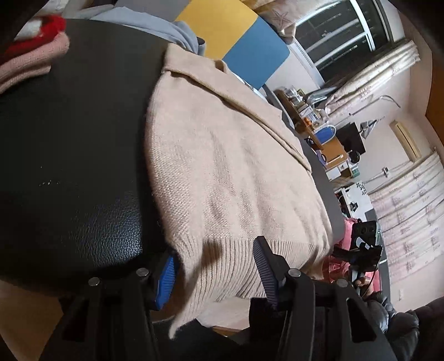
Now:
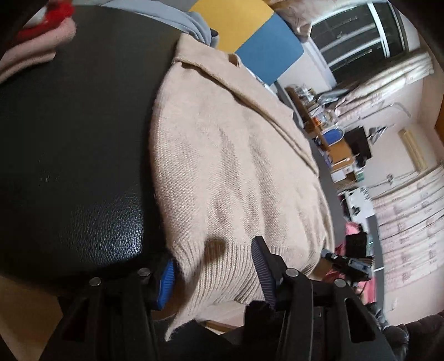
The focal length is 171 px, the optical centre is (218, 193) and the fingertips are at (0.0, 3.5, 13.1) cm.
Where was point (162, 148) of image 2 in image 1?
[157, 150]
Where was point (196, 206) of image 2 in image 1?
[192, 203]
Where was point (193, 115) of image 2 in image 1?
[184, 120]
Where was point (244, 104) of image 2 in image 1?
[234, 108]
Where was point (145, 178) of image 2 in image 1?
[142, 179]
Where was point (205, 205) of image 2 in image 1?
[200, 203]
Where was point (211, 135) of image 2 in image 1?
[203, 138]
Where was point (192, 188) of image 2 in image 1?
[188, 185]
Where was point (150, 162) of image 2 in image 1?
[146, 164]
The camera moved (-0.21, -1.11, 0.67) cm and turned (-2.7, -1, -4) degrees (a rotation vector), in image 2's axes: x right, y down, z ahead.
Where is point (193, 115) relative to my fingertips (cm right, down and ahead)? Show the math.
In image 1: (184, 120)
Lens distortion: small
Corrected for the turn = (184, 120) rotated by (2.7, 1, 4) degrees = (192, 108)
Parallax in y = 108 - 115 = -7 px, too small to triangulate
Depth ≈ 16.7 cm
Right of the camera ≈ -2.7 cm
Down from the camera ≈ -8.4 cm
Offset = (right, down, depth) - fingertips = (-2.7, -8.4, 16.7) - (0.0, 3.5, 13.1) = (-2.7, -11.9, 3.6) cm
If I closed now, would that point be between the fingertips? no
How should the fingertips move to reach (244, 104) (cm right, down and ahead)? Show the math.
In image 1: (234, 108)
Lens distortion: too large to triangulate
Depth ≈ 26.3 cm
Right of the camera ≈ 4.5 cm
Down from the camera ≈ -15.3 cm
Offset = (right, down, depth) - fingertips = (4.5, -15.3, 26.3) - (0.0, 3.5, 13.1) = (4.5, -18.8, 13.2) cm
If I closed now, would that point be between the fingertips? no
